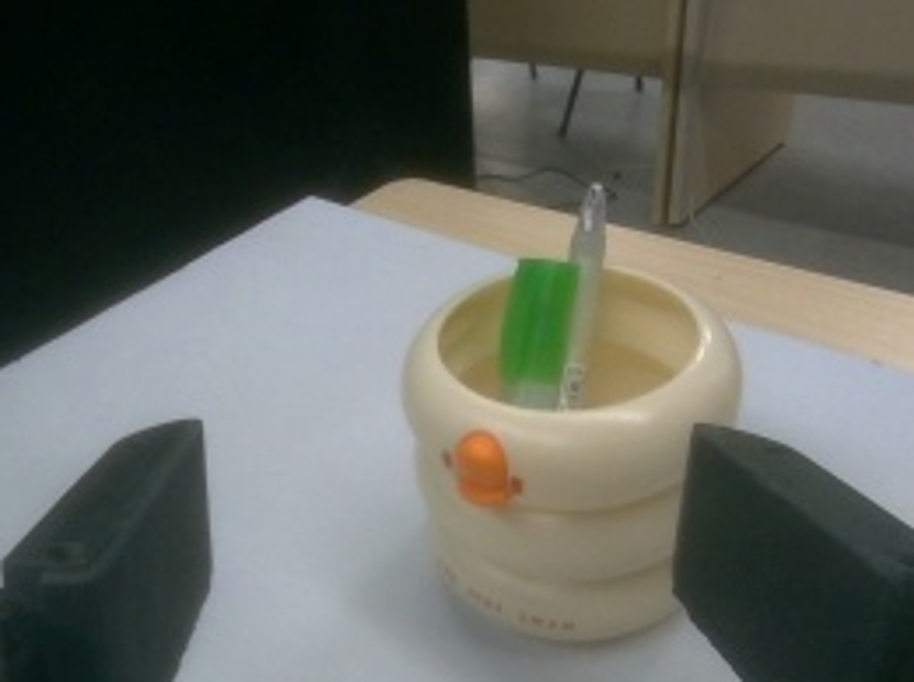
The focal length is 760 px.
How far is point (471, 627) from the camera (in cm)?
27.3
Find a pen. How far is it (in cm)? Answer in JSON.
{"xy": [590, 239], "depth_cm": 25.0}
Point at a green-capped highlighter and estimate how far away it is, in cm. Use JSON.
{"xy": [548, 278], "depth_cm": 24.0}
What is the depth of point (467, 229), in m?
0.548
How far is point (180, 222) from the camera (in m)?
1.042
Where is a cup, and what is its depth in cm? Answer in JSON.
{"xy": [551, 484], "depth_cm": 20.5}
